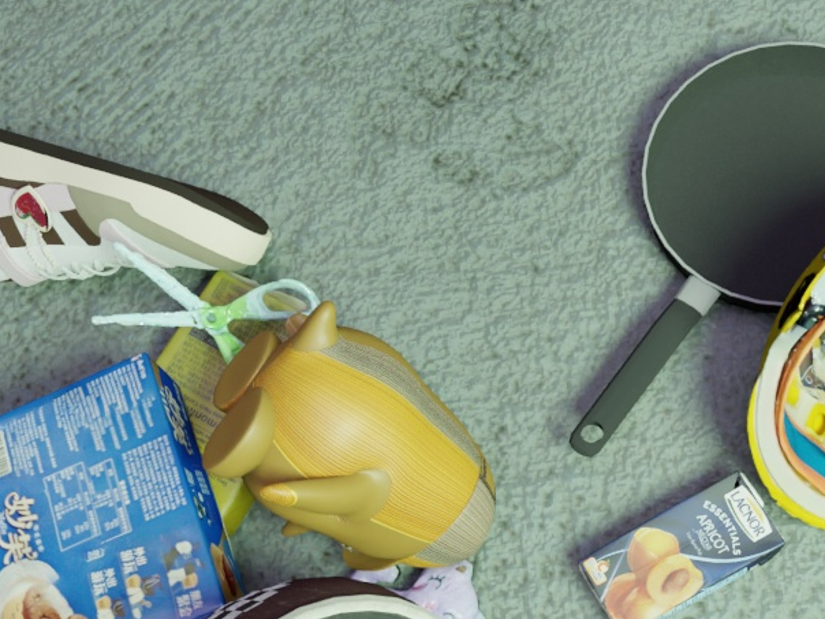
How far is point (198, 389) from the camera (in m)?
0.94
